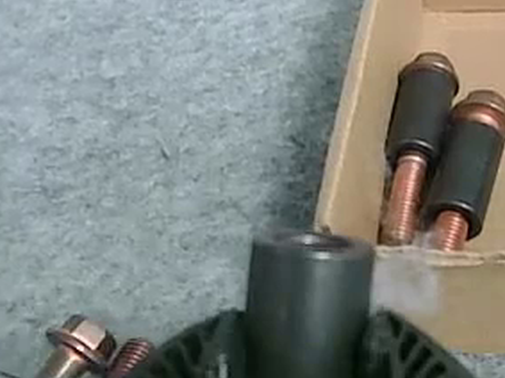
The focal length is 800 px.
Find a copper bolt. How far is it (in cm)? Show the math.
Position in the image: (82, 343)
Edge pixels: (53, 349), (108, 366)
Span in the image = sqrt((108 - 53)^2 + (366 - 349)^2) = 58 px
Physical span ≈ 1.6 cm
Depth = focal length * physical span / span in the image = 800 * 1.6 / 58 = 22.1 cm
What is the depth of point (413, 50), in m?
0.294
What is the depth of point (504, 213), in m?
0.243
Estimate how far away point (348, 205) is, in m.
0.204
